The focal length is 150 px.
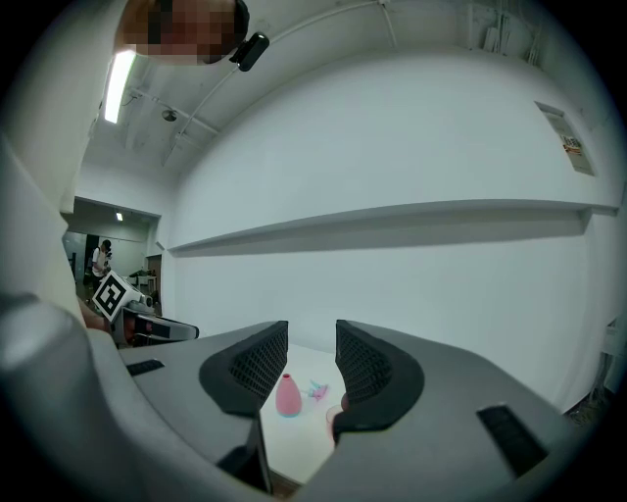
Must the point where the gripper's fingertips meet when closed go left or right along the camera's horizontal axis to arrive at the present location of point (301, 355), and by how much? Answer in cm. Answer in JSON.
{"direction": "left", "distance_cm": 4.2}

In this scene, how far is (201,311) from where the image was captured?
5.064 feet

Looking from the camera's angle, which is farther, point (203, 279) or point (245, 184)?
point (203, 279)

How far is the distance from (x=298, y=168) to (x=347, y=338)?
0.925 meters

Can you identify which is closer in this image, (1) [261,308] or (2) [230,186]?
(1) [261,308]

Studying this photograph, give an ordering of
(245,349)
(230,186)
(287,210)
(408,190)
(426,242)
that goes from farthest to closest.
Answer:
(230,186) → (287,210) → (426,242) → (408,190) → (245,349)

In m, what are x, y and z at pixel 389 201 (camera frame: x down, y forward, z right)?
(-0.207, 0.565, 0.332)

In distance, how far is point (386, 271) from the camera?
0.682 meters

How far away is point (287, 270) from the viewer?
0.967m

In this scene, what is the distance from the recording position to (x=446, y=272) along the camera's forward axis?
0.543 meters

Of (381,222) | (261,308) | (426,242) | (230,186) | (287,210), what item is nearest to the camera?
(426,242)

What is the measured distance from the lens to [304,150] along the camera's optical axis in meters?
0.825

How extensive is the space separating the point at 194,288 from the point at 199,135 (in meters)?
2.426

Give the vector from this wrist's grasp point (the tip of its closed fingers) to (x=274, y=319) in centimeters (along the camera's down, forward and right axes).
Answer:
(42.9, 86.6, -24.4)

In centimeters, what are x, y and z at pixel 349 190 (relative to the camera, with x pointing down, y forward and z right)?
(-28.2, 65.8, 18.2)

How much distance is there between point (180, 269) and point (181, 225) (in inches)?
31.49

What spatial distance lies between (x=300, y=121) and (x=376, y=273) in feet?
3.785

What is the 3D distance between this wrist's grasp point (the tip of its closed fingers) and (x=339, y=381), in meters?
0.622

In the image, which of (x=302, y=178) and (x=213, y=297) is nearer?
(x=302, y=178)

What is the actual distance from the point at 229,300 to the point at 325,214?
3.887ft

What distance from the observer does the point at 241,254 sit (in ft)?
4.033

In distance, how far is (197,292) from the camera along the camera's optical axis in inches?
64.58

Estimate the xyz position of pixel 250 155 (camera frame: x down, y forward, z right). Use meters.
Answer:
(-0.833, 1.117, -0.527)

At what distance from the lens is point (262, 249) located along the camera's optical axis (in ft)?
3.630

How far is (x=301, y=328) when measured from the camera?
862 mm

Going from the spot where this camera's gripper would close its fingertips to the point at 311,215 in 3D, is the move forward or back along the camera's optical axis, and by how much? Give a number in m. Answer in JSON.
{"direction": "forward", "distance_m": 0.636}

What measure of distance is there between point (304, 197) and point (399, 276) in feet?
2.072
